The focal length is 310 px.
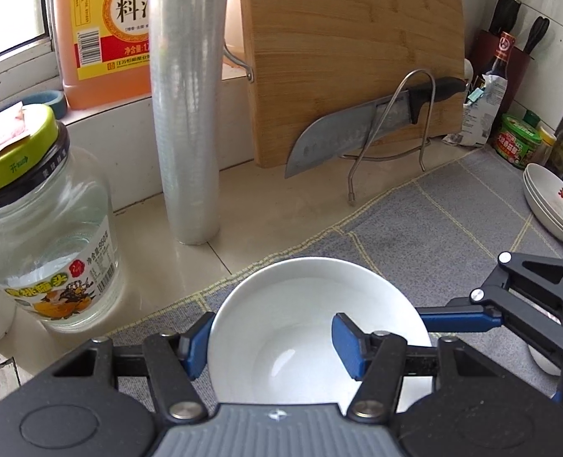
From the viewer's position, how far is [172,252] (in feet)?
0.849

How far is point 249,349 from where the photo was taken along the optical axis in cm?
15.2

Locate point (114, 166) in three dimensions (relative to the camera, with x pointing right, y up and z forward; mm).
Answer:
(-151, 58, 251)

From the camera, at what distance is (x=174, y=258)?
0.835ft

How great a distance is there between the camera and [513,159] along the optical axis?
49.7 centimetres

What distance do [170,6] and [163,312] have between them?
0.678ft

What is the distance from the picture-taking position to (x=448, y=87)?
325 millimetres

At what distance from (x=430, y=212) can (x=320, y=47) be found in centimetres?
22.6

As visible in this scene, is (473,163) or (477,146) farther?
(477,146)

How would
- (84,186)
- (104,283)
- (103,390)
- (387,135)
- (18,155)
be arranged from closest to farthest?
(103,390) → (18,155) → (84,186) → (104,283) → (387,135)

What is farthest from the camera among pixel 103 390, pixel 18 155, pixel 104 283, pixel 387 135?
pixel 387 135

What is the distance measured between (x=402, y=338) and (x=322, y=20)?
0.850ft

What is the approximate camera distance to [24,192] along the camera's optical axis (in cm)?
11.9

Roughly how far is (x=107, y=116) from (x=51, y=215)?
0.379 ft

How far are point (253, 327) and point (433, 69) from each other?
0.377m

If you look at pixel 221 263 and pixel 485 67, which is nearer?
pixel 221 263

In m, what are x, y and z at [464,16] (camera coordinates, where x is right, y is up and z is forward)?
(0.352, 0.417, 0.419)

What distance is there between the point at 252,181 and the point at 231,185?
24 mm

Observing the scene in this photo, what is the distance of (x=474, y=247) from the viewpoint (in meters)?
0.316

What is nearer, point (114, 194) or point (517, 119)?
point (114, 194)

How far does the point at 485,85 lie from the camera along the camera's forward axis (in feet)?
1.384

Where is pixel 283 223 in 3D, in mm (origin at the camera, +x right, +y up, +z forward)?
(2, 5, 298)

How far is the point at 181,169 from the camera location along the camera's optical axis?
0.213 m
